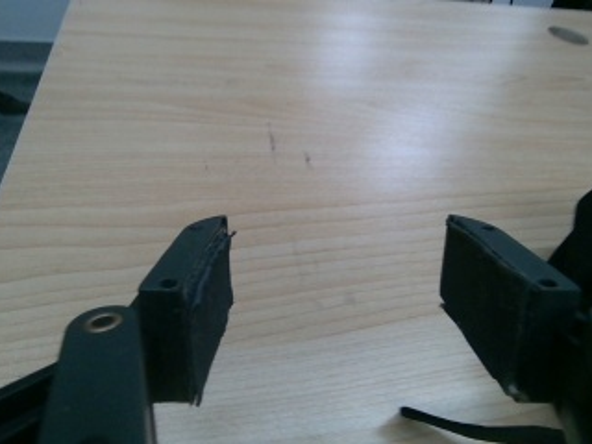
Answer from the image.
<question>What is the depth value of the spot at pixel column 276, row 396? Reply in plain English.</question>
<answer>Seen from the camera, the spot at pixel column 276, row 396 lies at a depth of 0.153 m.</answer>
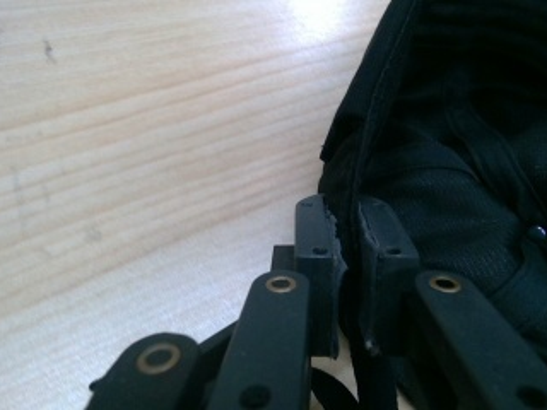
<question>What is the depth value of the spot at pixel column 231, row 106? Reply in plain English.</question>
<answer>Seen from the camera, the spot at pixel column 231, row 106 lies at a depth of 0.167 m.</answer>
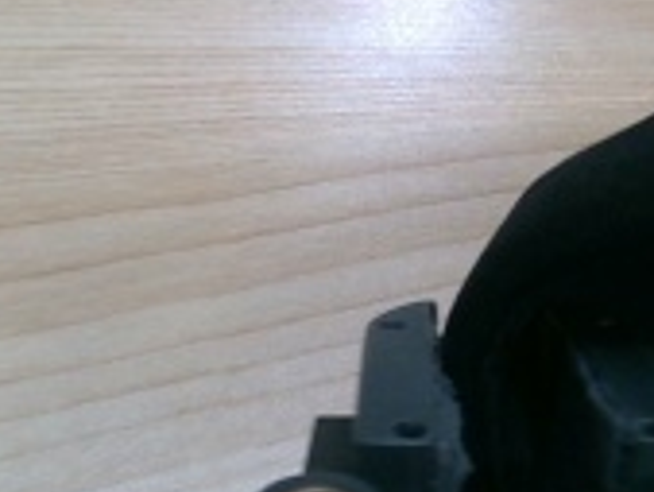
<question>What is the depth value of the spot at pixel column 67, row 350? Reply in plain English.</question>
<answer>Seen from the camera, the spot at pixel column 67, row 350 lies at a depth of 0.140 m.</answer>
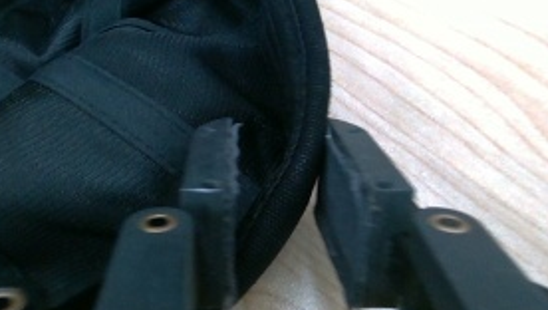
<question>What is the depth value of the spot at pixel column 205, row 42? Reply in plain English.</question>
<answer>Seen from the camera, the spot at pixel column 205, row 42 lies at a depth of 0.132 m.</answer>
